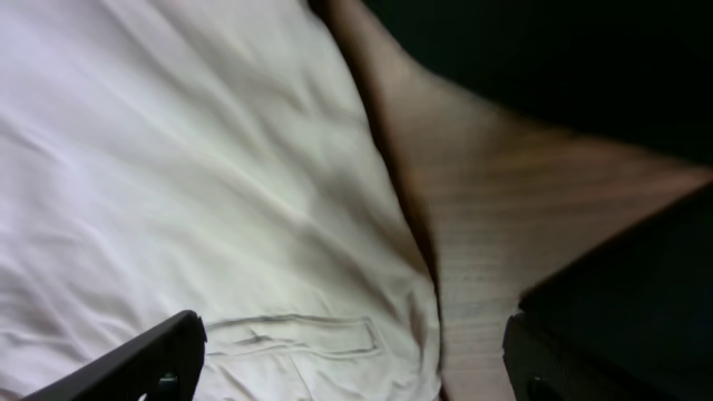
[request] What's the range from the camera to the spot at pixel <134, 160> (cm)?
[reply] 21.7
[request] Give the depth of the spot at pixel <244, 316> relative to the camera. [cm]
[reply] 23.4
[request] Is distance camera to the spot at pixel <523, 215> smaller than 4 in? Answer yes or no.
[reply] No.
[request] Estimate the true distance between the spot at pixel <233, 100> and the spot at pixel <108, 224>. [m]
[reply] 0.143
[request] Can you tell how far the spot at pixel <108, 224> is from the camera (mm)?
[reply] 246
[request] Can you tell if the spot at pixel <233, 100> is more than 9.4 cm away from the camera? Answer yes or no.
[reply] Yes.
